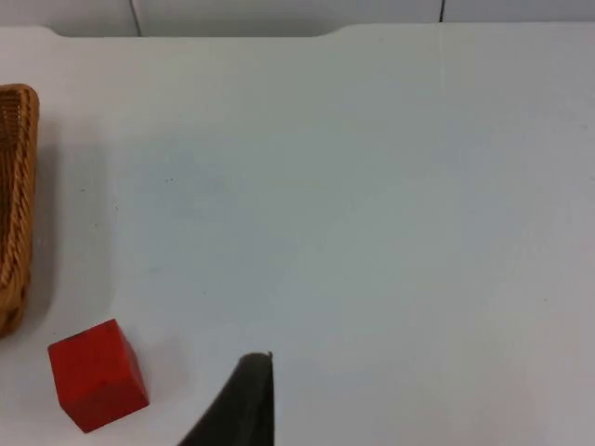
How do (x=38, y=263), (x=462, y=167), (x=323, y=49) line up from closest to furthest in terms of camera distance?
(x=38, y=263), (x=462, y=167), (x=323, y=49)

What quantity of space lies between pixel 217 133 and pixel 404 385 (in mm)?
342

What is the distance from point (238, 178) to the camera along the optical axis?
56.8 cm

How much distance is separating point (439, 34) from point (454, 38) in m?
0.019

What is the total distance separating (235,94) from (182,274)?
0.260 m

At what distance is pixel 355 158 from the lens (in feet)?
1.889

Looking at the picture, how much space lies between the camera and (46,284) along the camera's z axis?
19.61 inches

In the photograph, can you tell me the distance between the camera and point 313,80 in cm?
66.7

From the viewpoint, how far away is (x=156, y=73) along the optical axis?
27.43 inches

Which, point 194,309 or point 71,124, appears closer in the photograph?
point 194,309

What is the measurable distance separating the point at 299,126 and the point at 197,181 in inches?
5.09

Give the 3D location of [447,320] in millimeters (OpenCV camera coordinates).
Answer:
(119, 64, 448)

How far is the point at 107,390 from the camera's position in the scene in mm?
385

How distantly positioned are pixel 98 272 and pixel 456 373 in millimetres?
312

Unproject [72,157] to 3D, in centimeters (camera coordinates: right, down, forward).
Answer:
(-23.7, -8.7, 60.6)

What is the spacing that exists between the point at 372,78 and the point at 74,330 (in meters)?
0.424

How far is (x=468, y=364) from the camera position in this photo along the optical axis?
42.3 centimetres

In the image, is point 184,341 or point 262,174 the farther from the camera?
point 262,174

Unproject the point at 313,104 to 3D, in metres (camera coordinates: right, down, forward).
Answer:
(0.019, -0.152, 0.638)

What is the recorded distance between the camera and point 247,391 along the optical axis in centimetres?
9.6

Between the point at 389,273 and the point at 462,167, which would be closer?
the point at 389,273

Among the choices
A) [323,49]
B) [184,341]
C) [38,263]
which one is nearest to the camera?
[184,341]

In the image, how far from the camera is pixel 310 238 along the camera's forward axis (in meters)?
0.512
